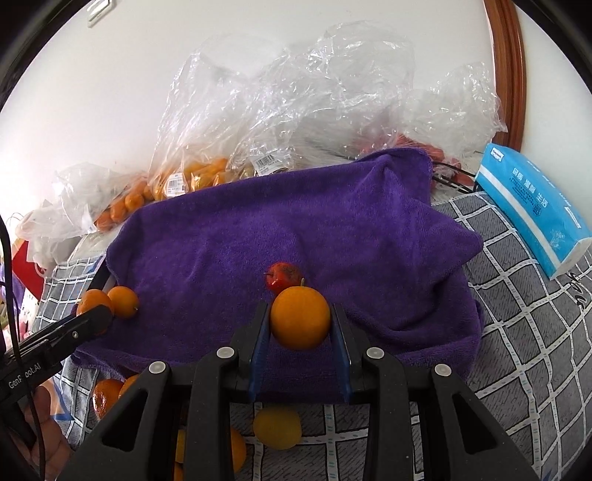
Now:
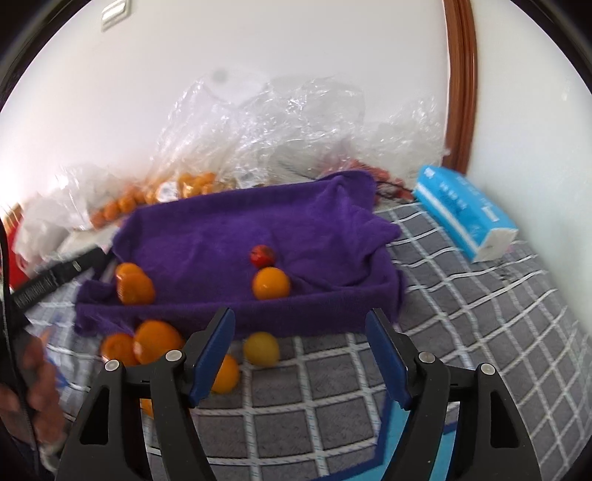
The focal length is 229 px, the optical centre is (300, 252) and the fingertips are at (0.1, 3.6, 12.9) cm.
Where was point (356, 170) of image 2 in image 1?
[405, 148]
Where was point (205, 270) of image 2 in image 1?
[209, 292]
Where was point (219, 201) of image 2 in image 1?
[231, 194]
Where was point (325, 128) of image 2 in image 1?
[363, 91]
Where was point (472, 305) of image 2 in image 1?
[551, 348]
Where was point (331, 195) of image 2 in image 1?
[377, 182]
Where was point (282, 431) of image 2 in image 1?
out of view
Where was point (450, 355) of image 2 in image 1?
[520, 425]
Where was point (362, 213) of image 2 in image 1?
[423, 212]
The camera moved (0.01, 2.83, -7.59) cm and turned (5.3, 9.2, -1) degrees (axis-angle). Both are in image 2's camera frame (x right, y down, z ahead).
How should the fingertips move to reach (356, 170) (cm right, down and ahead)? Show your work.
Match in image 1: (405, 148)
Lens distortion: too large to triangulate
Depth by eye ≈ 31.6 cm
Right of the camera ≈ 8.3 cm
Down from the camera ≈ -12.1 cm
From the fingertips = (right, down, depth) - fingertips = (8.3, -12.1, 31.6) - (0.1, 3.6, 12.9) = (8.2, -15.7, 18.7) cm
Is that point where the fingertips would close? no
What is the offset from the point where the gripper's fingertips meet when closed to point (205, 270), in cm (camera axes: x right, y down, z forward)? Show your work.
Match in image 1: (209, 292)
Lens distortion: small
Corrected for the turn = (209, 292) rotated by (-5.3, -9.2, 1) degrees = (159, 317)
Shift in y = 317 - 270 = 47 px
Pixels from centre = 317 - 252 = 65 px
Depth = (focal length × move down - pixels from centre × move ahead) / shift = (229 × 2.83 - 65 × (-7.59)) / 47 = (648.07 - (-493.35)) / 47 = 1141.42 / 47 = 24.3 cm
Right of the camera ≈ -10.8 cm
Down from the camera ≈ 2.0 cm
From the fingertips = (right, down, depth) - fingertips = (-10.8, 2.0, 24.3) - (0.1, 3.6, 12.9) = (-10.9, -1.6, 11.4) cm
Is that point where the fingertips would close? no
